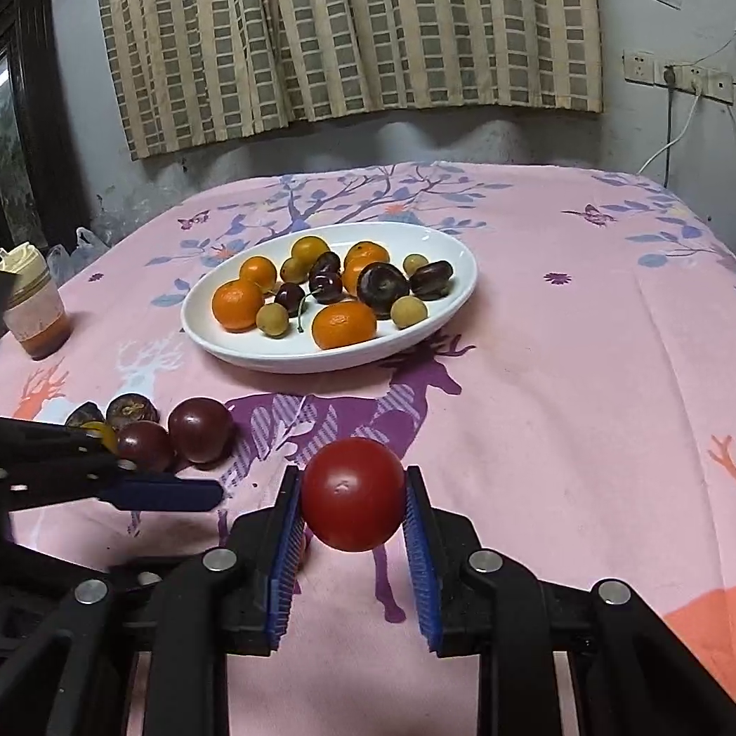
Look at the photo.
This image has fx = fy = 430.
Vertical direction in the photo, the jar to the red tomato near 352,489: down.
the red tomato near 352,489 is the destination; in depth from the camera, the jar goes closer
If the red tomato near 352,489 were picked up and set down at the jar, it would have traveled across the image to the left.
